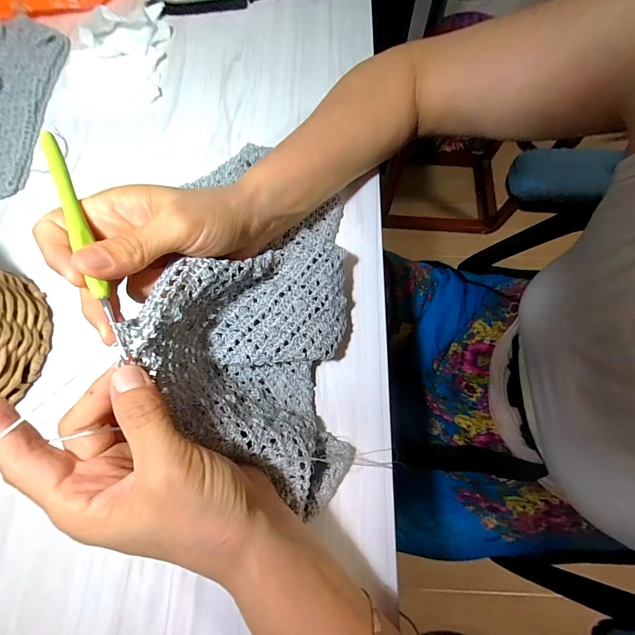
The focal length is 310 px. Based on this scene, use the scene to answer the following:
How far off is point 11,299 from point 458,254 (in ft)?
4.050

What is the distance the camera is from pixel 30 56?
360 millimetres

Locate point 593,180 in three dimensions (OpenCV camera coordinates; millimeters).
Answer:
(347, -172, 391)

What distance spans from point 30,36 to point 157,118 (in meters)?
0.196

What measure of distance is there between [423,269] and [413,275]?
1.46 inches

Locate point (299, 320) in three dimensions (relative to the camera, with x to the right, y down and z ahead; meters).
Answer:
(-0.013, 0.002, 0.223)

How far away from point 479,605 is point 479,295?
949 millimetres

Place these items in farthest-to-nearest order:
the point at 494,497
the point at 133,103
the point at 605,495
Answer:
the point at 494,497 → the point at 133,103 → the point at 605,495

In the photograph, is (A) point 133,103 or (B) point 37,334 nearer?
(B) point 37,334

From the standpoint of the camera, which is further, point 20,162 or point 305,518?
point 20,162

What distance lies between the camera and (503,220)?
1143mm

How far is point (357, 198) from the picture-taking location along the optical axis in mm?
302

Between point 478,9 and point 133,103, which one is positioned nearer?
point 133,103

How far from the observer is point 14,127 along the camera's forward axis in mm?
328

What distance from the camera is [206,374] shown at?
0.689ft

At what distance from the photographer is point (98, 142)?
1.091 feet

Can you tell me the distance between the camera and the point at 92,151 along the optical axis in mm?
332

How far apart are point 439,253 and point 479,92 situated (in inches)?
40.48

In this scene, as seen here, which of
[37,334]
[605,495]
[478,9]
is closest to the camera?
[605,495]

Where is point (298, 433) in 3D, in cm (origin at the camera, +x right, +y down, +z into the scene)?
(-1.2, 7.4, 19.9)

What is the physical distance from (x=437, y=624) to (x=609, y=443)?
982 mm

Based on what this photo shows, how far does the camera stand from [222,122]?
33.6cm

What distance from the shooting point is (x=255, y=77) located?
1.161ft
